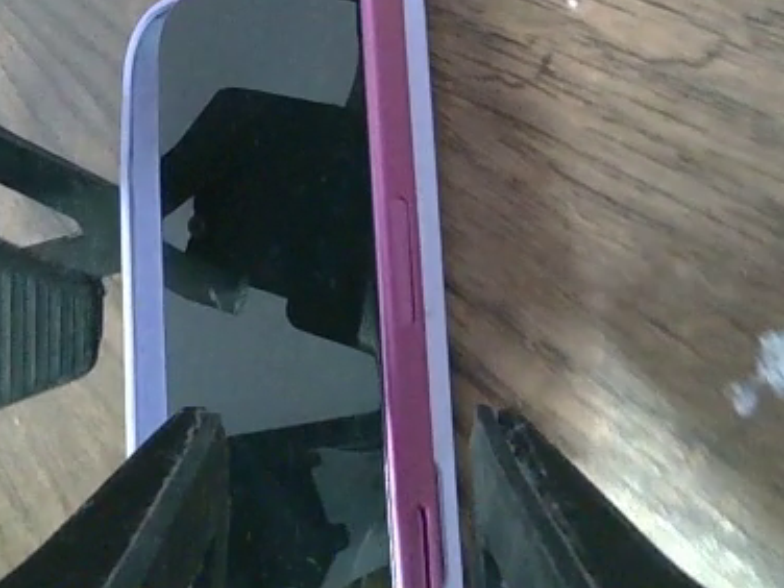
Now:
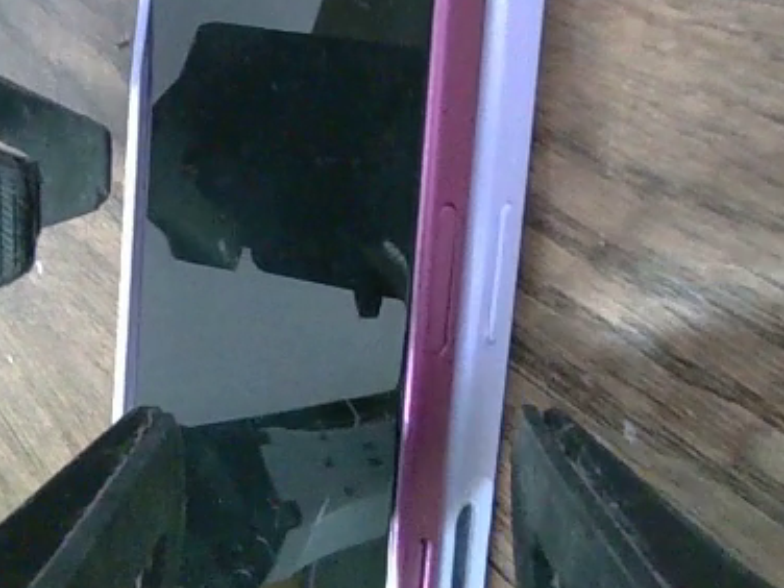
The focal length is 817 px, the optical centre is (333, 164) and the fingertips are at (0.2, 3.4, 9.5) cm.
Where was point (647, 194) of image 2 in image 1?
[554, 367]
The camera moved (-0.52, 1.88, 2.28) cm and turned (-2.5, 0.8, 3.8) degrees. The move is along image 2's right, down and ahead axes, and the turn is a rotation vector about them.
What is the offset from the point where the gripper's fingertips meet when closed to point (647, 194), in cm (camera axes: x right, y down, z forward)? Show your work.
In image 1: (554, 367)
Lens distortion: small
Without the rotation = (554, 367) rotated by (2.5, -0.8, -3.8) degrees = (551, 314)
Parallax in y = 314 - 194 = 120 px
Pixels from centre = 314 - 164 = 150 px
Depth = (focal length × move down - pixels from centre × move ahead) / parallax = (817 × 1.88 - 150 × 2.28) / 120 = (1535.96 - 342) / 120 = 1193.96 / 120 = 9.9 cm
Right of the camera = (x - centre x) × depth / focal length = (647 - 333) × 9.9 / 817 = 3.8 cm
Down from the camera = (y - centre y) × depth / focal length = (194 - 164) × 9.9 / 817 = 0.4 cm
Offset = (right, down, depth) - fingertips = (3.8, 0.4, 9.9) - (0.2, 3.4, 9.5) = (3.6, -3.0, 0.4) cm
Is that point where the fingertips would close? no
